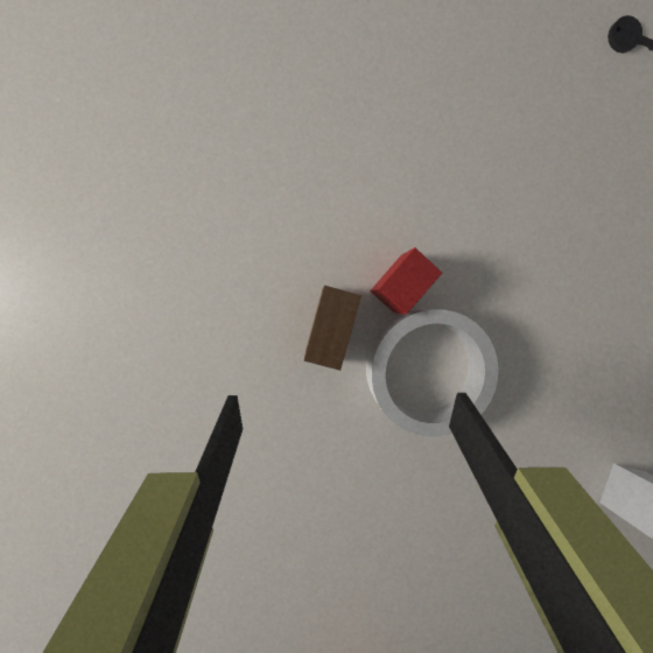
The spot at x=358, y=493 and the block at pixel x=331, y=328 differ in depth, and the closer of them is the block at pixel x=331, y=328.
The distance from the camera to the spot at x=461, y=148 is 0.235 m.
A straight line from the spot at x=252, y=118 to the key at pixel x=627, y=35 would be 0.298 m long.
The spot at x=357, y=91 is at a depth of 0.228 m.
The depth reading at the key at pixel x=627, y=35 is 0.232 m.
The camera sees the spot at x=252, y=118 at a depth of 0.226 m.
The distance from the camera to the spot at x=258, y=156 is 0.229 m.
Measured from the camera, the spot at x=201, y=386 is 0.240 m away.
